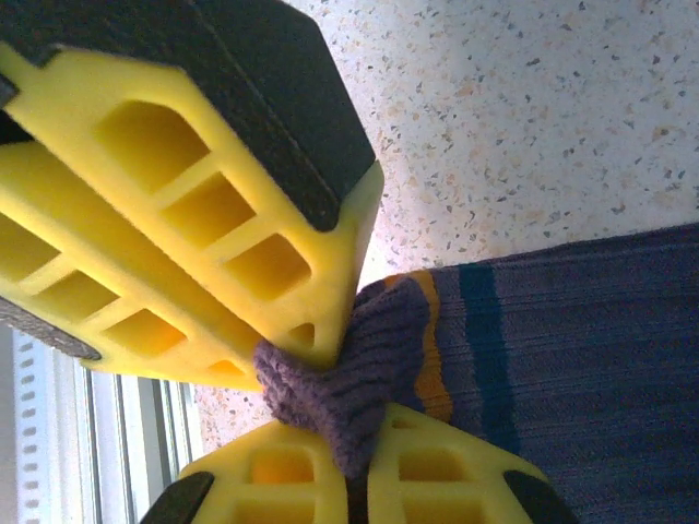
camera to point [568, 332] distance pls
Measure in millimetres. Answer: approximately 118 millimeters
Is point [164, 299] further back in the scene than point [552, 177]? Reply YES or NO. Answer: NO
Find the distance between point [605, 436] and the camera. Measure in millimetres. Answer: approximately 112 millimeters
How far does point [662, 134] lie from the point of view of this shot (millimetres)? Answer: approximately 127 millimeters
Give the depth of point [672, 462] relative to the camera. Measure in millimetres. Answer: approximately 109 millimeters
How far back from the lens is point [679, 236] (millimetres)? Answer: approximately 120 millimeters
